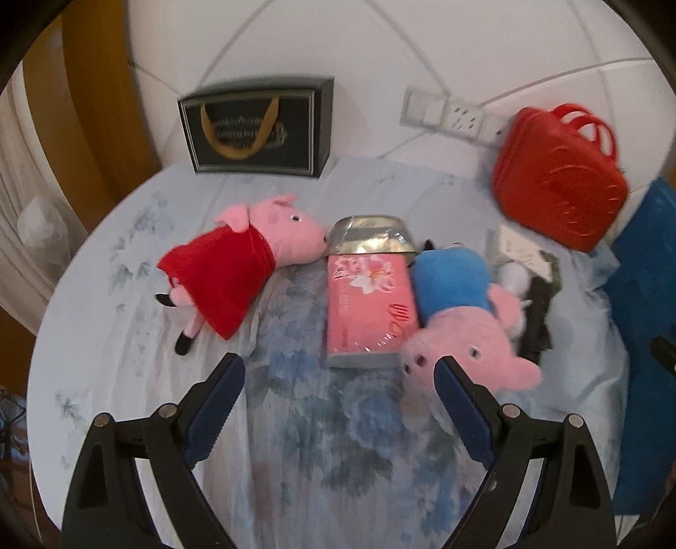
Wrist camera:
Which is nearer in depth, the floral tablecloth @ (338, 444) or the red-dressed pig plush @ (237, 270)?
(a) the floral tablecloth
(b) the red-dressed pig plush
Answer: (a) the floral tablecloth
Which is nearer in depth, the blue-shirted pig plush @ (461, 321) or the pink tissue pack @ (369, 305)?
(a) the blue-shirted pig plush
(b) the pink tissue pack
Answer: (a) the blue-shirted pig plush
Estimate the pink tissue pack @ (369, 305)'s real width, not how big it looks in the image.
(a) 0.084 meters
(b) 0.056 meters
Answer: (a) 0.084 meters
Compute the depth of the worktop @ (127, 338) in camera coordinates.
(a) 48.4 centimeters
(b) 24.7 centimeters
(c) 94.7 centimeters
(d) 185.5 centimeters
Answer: (b) 24.7 centimeters
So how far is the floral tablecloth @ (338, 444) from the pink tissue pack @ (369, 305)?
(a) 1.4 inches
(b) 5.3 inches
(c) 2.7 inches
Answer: (b) 5.3 inches
